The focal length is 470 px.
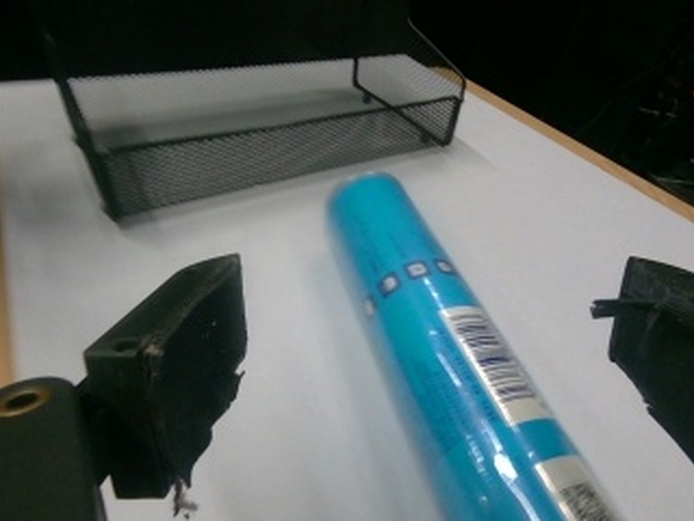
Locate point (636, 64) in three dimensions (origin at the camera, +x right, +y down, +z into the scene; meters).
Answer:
(0.892, -0.606, 1.382)

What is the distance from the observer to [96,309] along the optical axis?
279mm

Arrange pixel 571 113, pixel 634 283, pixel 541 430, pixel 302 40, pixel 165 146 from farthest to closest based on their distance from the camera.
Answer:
pixel 571 113 → pixel 302 40 → pixel 165 146 → pixel 541 430 → pixel 634 283

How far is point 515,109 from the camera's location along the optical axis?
22.52 inches

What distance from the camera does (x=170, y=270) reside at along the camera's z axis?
0.308 m

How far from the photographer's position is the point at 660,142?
1669 millimetres

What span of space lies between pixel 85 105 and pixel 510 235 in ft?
1.379

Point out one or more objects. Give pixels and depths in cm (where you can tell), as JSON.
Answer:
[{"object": "black wire-mesh basket", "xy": [250, 153]}, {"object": "tube", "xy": [443, 315], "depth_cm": 21.1}]

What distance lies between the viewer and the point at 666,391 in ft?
0.234

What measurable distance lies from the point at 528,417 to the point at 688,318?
0.393 ft

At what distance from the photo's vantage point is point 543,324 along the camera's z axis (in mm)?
295

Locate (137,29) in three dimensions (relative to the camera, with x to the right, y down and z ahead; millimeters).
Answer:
(-220, -244, 512)

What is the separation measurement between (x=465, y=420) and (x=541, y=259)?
206mm

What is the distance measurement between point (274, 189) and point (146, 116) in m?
0.180

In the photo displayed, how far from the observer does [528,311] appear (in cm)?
30.3

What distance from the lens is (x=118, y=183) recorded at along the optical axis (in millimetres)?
314

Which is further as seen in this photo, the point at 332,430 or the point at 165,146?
the point at 165,146

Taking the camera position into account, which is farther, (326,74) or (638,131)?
(638,131)
